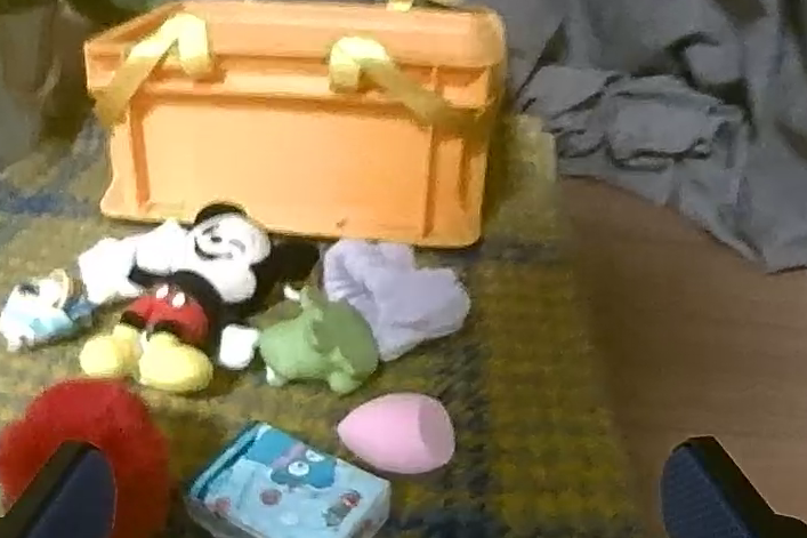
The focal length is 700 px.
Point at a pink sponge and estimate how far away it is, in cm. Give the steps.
Pixel: (397, 432)
Opposite edges: (338, 433), (453, 433)
Span in the image = 453 − 338 = 115 px
True span ≈ 5.3 cm
Depth = focal length × true span / span in the image = 700 × 5.3 / 115 = 32.3 cm
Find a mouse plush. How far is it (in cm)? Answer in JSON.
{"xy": [194, 282], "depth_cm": 38.5}
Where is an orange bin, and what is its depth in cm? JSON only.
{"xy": [328, 118], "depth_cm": 46.6}
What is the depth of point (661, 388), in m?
0.380
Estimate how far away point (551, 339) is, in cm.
41.1
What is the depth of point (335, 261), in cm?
40.8
